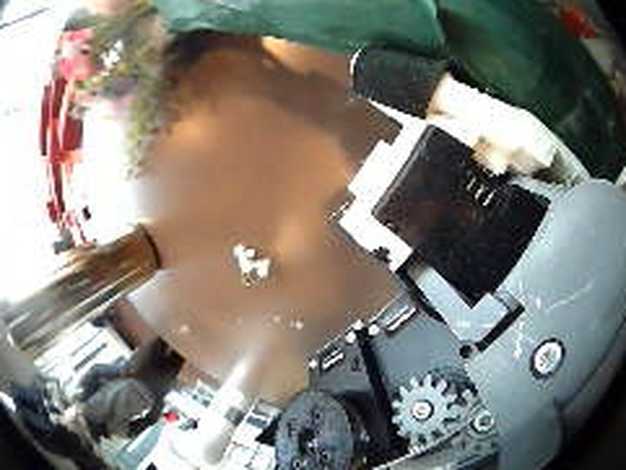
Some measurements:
Q: Compute the depth of the spot at (294,320) in camera coordinates. I need it in cm. Round it. Leave out the unit.
A: 23
Q: Can you see whether the spot at (276,271) or the spot at (305,229) is farther from the camera?
A: spot at (276,271)
Q: checking depth order, the spot at (302,97) or the spot at (323,263) nearer the camera?
A: spot at (302,97)
Q: Estimate how far from the lens the spot at (346,294) is. I need it in cm. Round it. Leave out the unit.
A: 20
